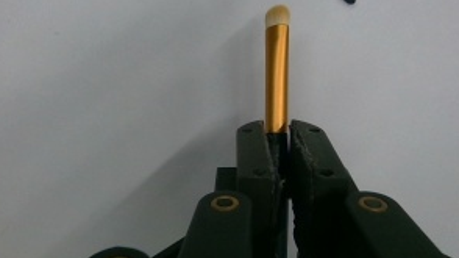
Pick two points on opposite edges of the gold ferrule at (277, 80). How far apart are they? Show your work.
True size ~ 2.9 cm
Edges: (277, 25), (277, 132)
Apparent size = 132 - 25 = 107 px
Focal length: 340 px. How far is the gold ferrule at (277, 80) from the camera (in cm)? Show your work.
Distance = focal length * true size / apparent size = 340 * 2.9 / 107 = 9.2 cm
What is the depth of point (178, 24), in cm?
13.3
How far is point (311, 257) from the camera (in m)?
0.079
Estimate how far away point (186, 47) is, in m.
0.131
